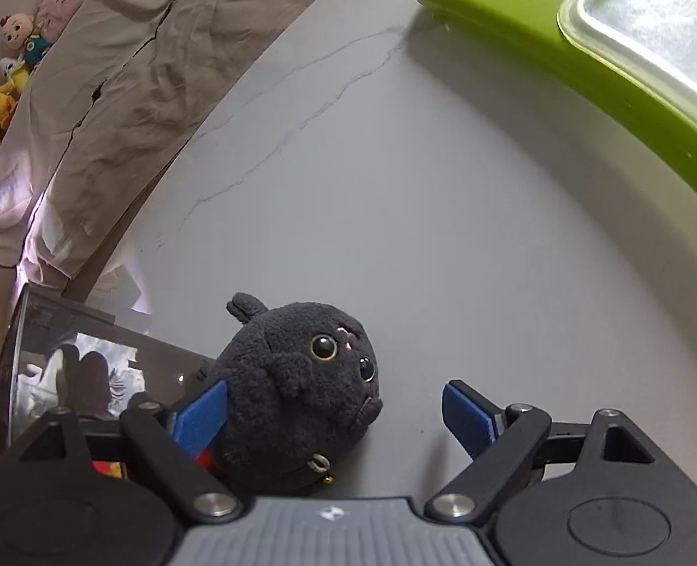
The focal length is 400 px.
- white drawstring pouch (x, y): no white drawstring pouch in this image
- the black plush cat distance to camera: 0.12 m
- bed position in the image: not in this picture
